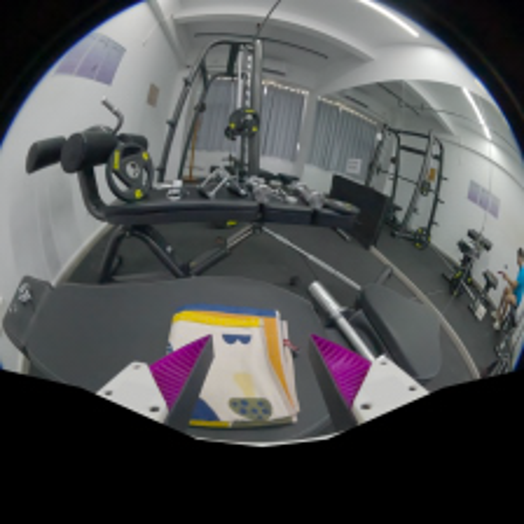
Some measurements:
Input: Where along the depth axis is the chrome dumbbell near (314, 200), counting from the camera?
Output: The chrome dumbbell near (314, 200) sits about 861 mm away.
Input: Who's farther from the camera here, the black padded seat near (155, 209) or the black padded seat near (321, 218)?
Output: The farther one is the black padded seat near (321, 218).
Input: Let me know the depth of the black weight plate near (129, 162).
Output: The black weight plate near (129, 162) sits about 619 mm away.
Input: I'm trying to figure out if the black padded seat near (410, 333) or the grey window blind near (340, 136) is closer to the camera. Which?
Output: It looks like the black padded seat is nearer.
